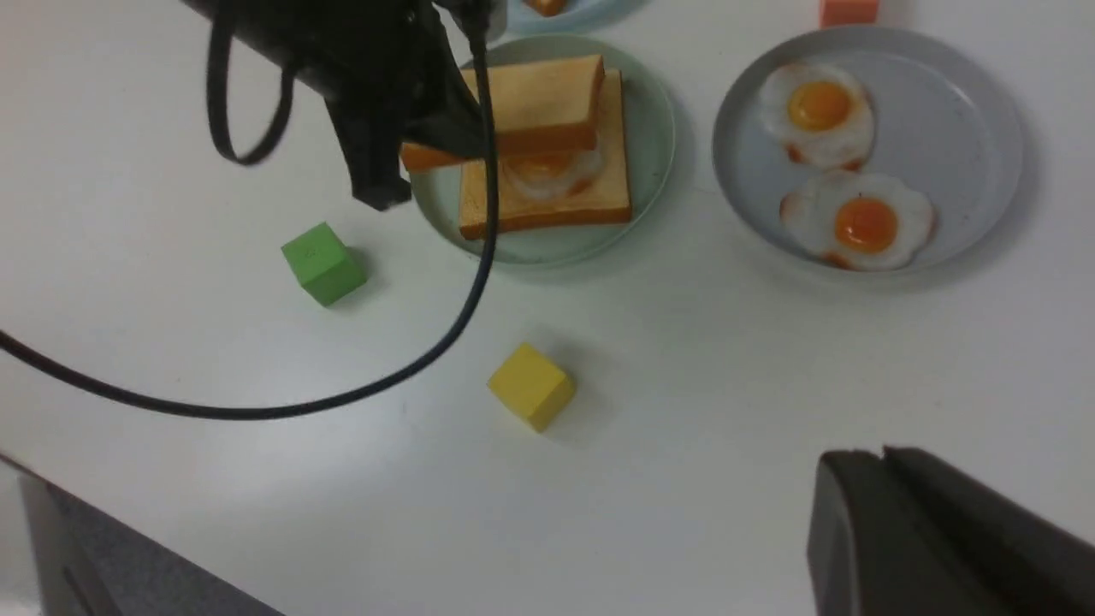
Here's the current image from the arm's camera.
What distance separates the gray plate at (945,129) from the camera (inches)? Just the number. 20.1
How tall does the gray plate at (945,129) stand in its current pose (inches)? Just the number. 0.6
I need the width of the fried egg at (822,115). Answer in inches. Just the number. 2.9
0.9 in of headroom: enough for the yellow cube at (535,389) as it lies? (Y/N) N.
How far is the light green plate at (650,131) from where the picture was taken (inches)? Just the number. 21.4
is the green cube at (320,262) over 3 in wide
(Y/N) N.
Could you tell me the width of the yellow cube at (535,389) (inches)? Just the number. 1.8
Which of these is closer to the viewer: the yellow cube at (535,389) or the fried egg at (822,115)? yellow cube
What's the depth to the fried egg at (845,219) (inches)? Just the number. 19.3
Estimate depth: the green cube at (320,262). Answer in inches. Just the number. 20.0
